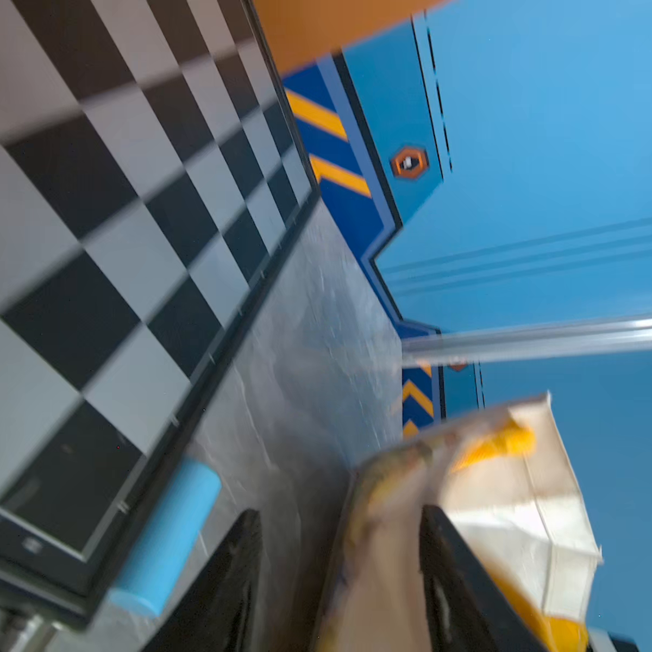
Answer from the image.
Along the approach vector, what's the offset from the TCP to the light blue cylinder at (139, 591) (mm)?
23 millimeters

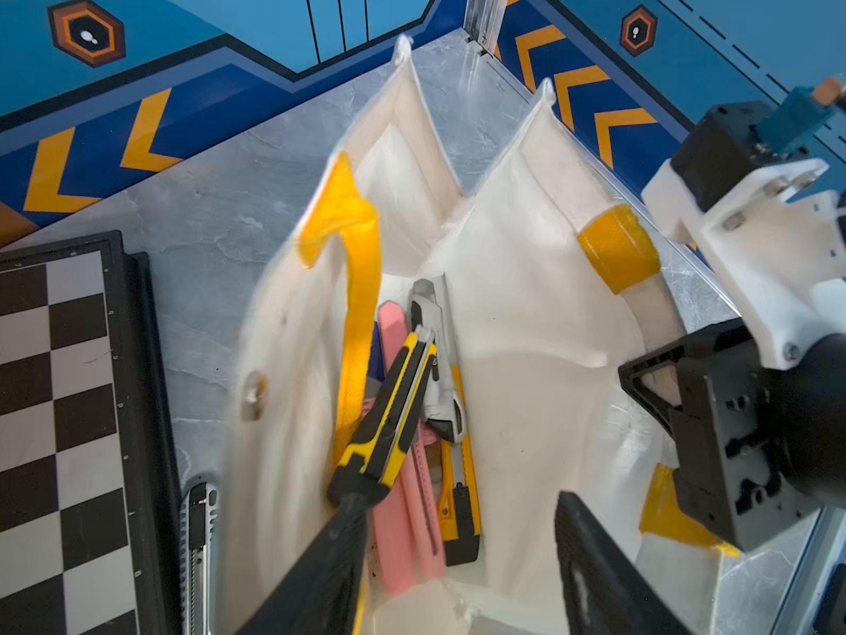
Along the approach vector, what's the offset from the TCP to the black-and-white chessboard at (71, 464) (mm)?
110 millimeters

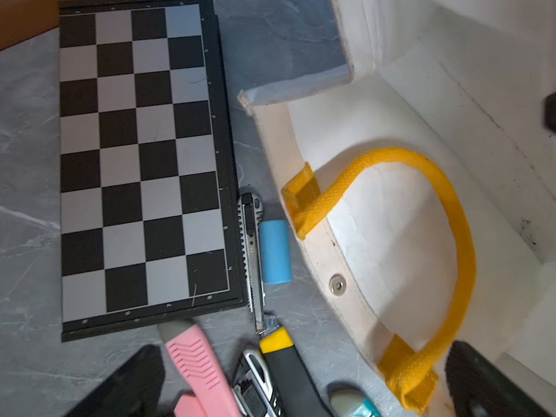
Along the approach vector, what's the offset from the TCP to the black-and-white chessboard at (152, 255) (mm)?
155 millimeters

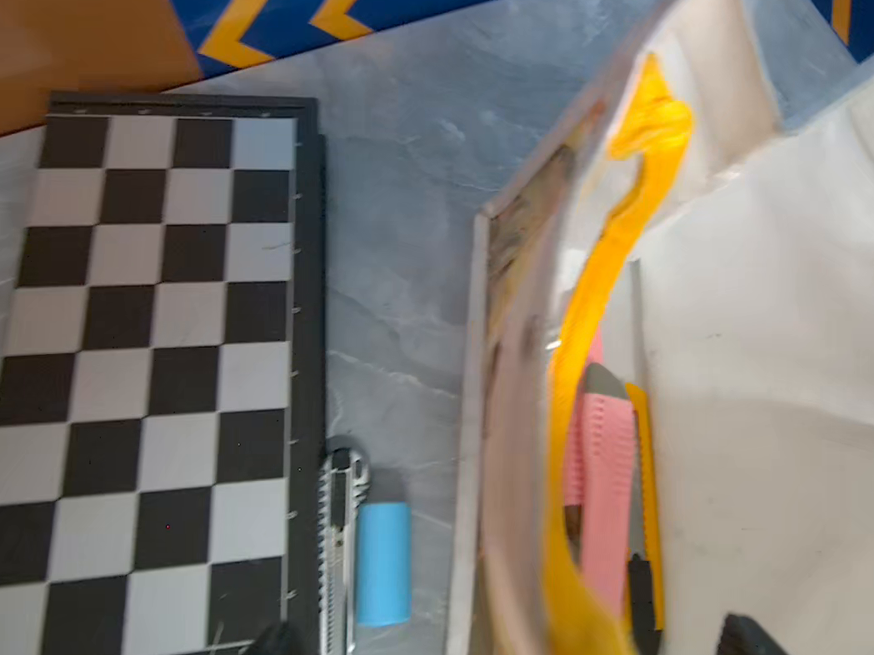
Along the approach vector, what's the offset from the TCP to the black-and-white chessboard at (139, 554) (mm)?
134 millimeters

